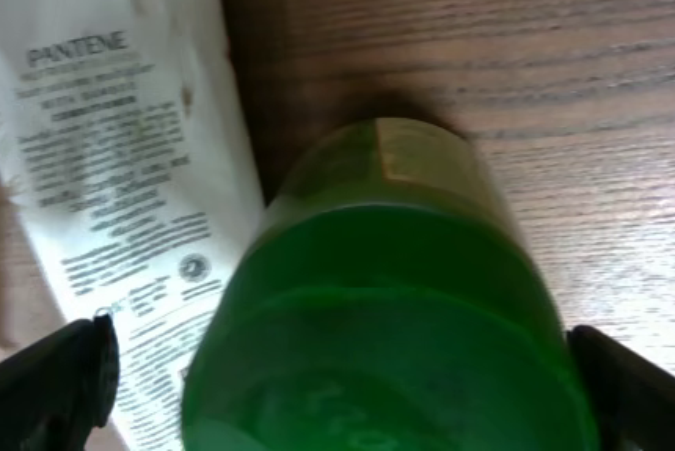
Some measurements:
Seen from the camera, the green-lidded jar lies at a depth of 6.4 cm.
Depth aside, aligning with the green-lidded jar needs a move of 0.8 cm right and 2.4 cm up.
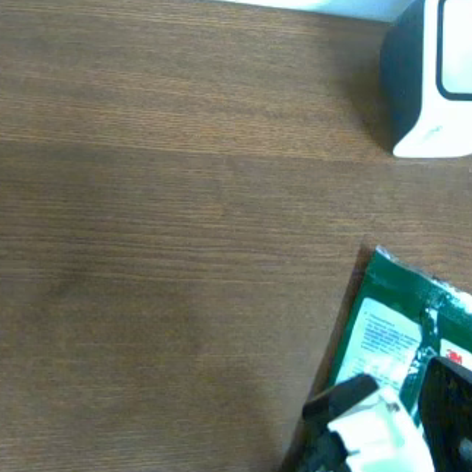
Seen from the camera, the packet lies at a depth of 38.3 cm.
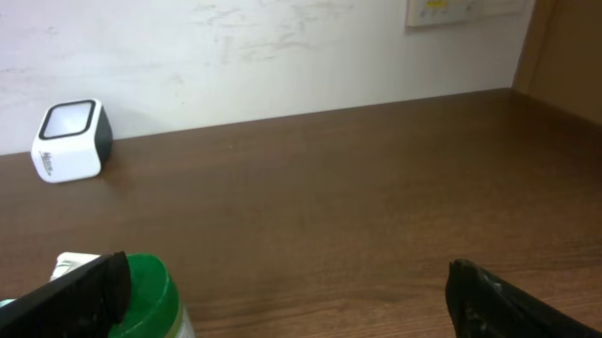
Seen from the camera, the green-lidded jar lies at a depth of 18.9 cm.
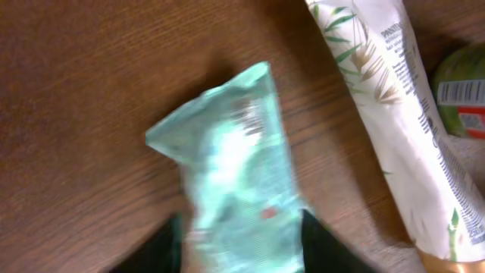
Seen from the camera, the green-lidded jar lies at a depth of 15.4 cm.
